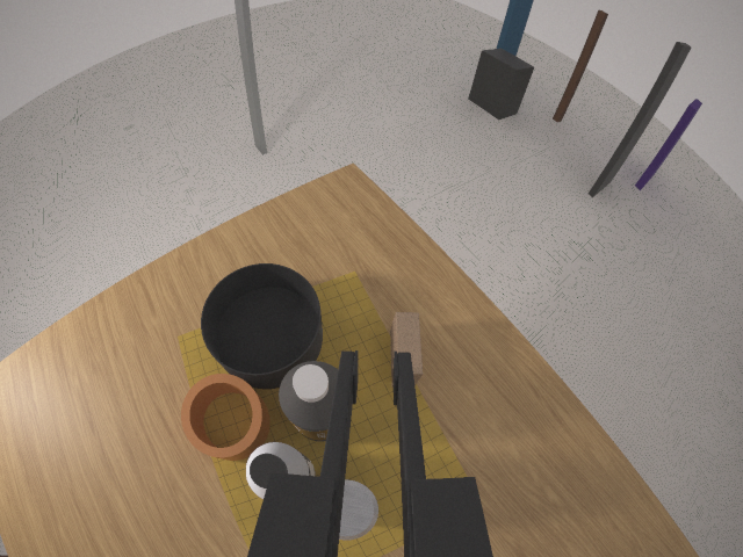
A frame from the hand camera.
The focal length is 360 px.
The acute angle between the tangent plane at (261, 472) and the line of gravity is 90°.
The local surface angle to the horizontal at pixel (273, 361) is 0°.
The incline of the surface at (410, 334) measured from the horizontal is 0°.
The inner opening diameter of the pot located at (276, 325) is 144 millimeters.
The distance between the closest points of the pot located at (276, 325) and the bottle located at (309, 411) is 18 millimeters.
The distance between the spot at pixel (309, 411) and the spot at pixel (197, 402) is 171 millimeters.
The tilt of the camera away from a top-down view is 32°.
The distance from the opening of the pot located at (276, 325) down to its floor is 57 millimeters.
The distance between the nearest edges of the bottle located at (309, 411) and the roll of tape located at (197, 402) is 29 millimeters.
